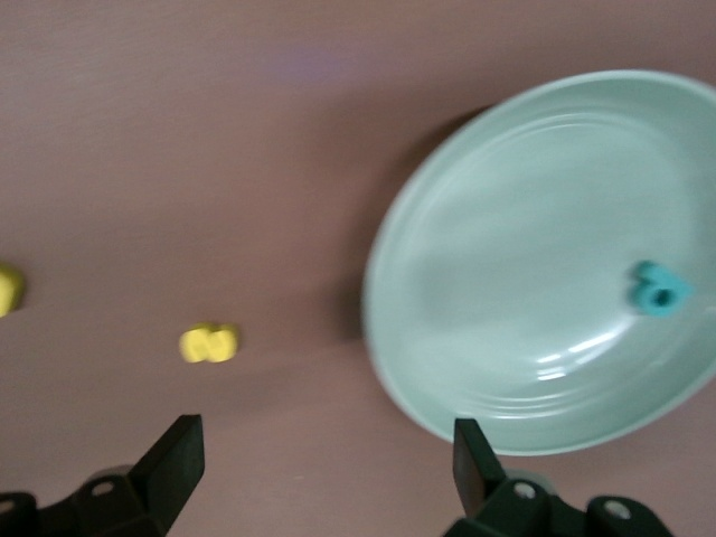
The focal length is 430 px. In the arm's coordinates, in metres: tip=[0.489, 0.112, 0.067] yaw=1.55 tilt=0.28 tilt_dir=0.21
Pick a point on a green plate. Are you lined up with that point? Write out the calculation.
Green plate: pixel (538, 256)
Where the gripper would land: (330, 331)
Offset right in the picture ≈ 0.106 m
Offset up in the picture ≈ 0.041 m
Picture right, in the arm's axes = (cos(yaw), sin(yaw)) = (cos(1.55), sin(1.55)) = (0.021, 1.000)
Picture up, in the arm's axes = (-sin(yaw), cos(yaw)) = (-1.000, 0.021)
Move = offset right × picture right + offset up × picture up = 0.106 × (0.021, 1.000) + 0.041 × (-1.000, 0.021) = (-0.039, 0.107) m
Target = tip + move = (0.489, 0.112) + (-0.039, 0.107) = (0.450, 0.219) m
Distance to move = √((-0.039)² + 0.107²) = 0.114 m
Lined up (within 0.02 m)? 0.114 ≥ 0.02, so no
